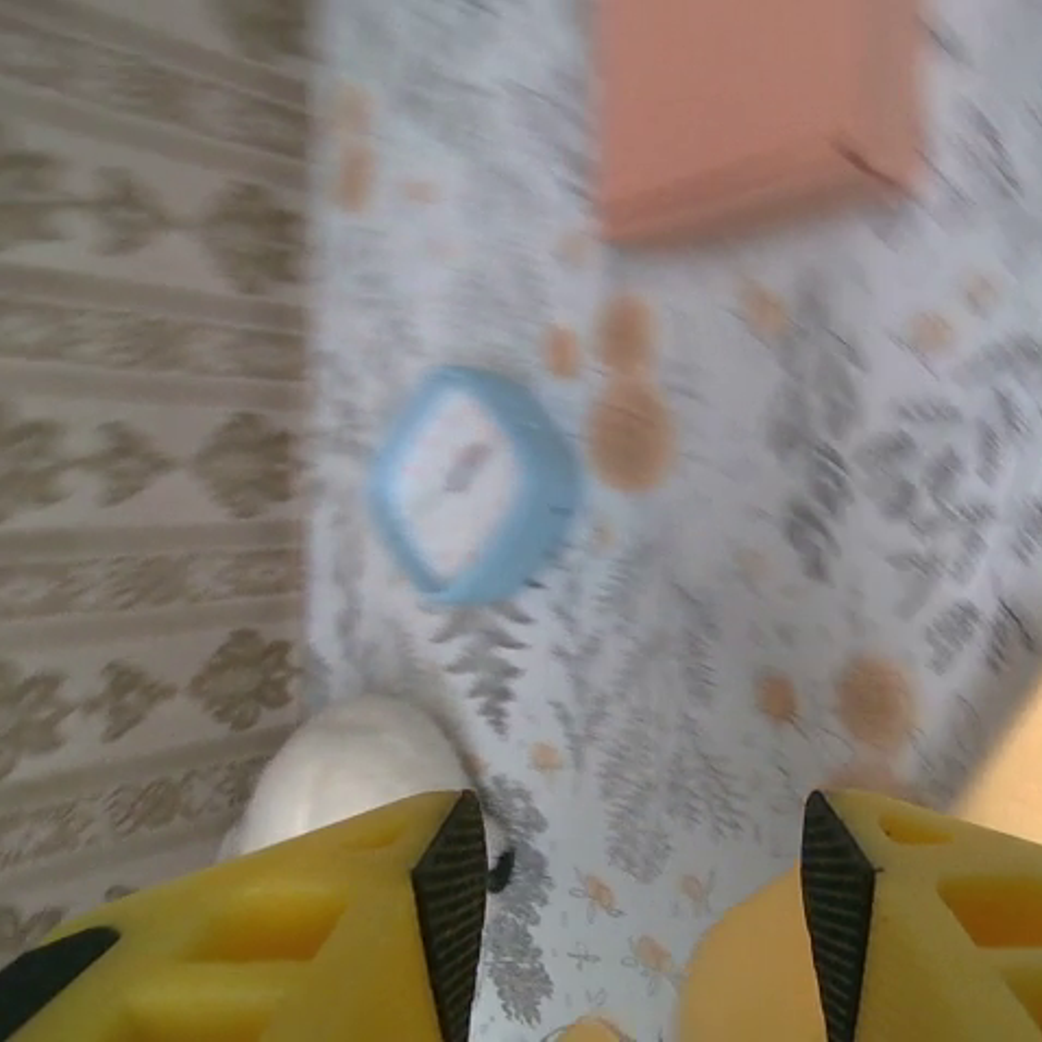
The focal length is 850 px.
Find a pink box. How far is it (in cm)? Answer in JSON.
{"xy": [746, 105], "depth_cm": 25.6}
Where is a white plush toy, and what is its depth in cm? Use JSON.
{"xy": [369, 753], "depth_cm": 36.6}
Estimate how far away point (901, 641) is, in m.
0.272
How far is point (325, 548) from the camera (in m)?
0.524
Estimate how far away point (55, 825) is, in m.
0.486
